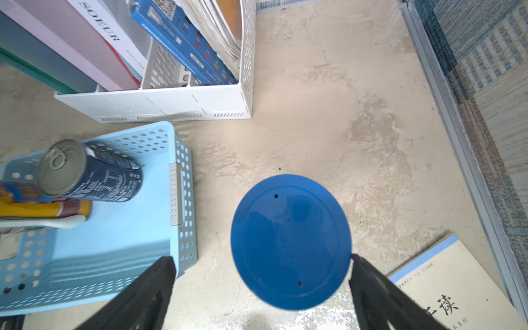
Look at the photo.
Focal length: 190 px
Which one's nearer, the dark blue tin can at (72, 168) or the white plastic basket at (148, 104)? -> The dark blue tin can.
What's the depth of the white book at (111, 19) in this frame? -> 25.1 centimeters.
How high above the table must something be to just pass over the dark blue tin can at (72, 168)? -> 11.0 centimeters.
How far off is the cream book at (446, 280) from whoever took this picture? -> 25.2 centimeters.
